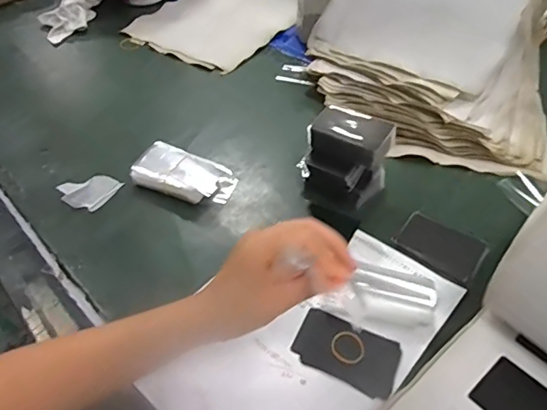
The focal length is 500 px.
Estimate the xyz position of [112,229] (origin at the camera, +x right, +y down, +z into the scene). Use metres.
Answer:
(-0.202, 0.030, 0.613)

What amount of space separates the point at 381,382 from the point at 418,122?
0.372 m

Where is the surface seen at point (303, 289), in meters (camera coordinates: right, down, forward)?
(0.021, 0.063, 0.384)

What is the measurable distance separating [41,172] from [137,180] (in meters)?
0.157

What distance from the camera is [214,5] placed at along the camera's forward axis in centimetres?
103.3

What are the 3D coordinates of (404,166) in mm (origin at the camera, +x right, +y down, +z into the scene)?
(172, -52, 672)

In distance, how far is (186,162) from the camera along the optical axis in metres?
0.648

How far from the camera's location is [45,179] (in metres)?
0.676

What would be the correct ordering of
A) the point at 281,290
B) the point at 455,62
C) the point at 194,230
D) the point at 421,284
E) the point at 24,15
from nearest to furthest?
the point at 281,290 < the point at 421,284 < the point at 194,230 < the point at 455,62 < the point at 24,15

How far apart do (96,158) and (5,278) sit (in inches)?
8.31

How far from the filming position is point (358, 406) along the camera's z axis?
45.6 cm

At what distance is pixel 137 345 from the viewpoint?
0.394 m

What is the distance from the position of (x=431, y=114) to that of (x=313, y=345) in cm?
38.1

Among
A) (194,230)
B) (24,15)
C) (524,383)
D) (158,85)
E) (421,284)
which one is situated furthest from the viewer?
(24,15)

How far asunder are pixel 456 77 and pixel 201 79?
40.7 centimetres

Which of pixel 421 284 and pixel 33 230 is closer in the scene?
pixel 421 284

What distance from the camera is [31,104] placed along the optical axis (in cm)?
80.2

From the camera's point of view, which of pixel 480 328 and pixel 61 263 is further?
pixel 61 263

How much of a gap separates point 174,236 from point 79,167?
0.649 ft

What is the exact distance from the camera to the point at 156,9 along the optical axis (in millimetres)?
1054

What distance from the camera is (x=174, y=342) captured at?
0.394 metres

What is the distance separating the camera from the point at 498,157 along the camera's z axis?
2.216 ft

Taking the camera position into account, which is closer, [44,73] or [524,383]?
[524,383]
